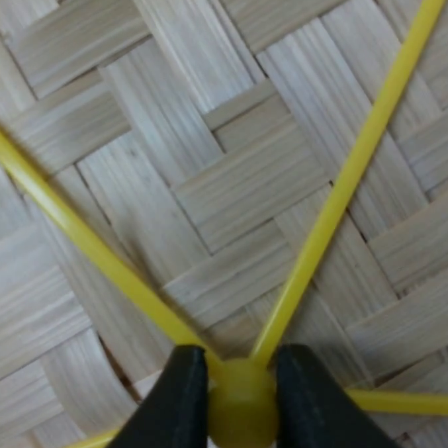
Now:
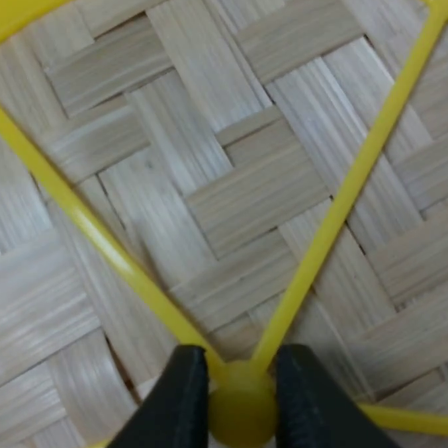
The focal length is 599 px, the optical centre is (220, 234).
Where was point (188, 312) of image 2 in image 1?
moved
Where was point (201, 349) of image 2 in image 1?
on the gripper
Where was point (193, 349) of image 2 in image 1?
on the gripper
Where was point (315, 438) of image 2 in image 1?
on the gripper
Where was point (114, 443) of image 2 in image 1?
on the gripper
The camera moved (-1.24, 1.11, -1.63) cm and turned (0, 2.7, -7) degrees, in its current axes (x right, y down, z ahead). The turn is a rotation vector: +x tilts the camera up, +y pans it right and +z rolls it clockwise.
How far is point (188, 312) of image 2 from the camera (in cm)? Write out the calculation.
Same point in image 1: it moved, so can't triangulate
Depth by eye ≈ 13.3 cm
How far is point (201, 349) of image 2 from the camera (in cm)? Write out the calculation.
Same point in image 1: it moves with the camera, so can't triangulate
Depth by eye ≈ 11.1 cm
